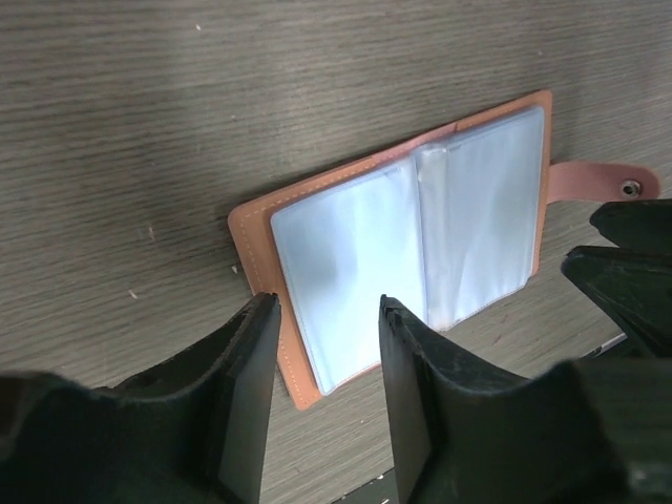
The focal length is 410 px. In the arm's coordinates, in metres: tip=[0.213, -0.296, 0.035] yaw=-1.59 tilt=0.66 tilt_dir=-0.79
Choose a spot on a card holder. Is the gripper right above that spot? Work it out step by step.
Card holder: pixel (431, 223)
Where the gripper would land: (308, 286)
Offset right in the picture ~ 0.060 m
Offset up in the picture ~ 0.016 m
Picture right, in the arm's axes = (cos(yaw), sin(yaw)) = (cos(-1.59), sin(-1.59)) = (-0.019, -1.000)
Picture up, in the arm's axes = (-sin(yaw), cos(yaw)) = (1.000, -0.019)
Move = offset right * picture right + offset up * picture up = 0.060 * (-0.019, -1.000) + 0.016 * (1.000, -0.019) = (0.015, -0.060) m
Target = tip + move = (0.213, -0.296) + (0.015, -0.060) = (0.228, -0.356) m
Distance to move = sqrt(0.015**2 + (-0.060)**2) = 0.062 m
Lined up (within 0.02 m)? 0.062 >= 0.02, so no
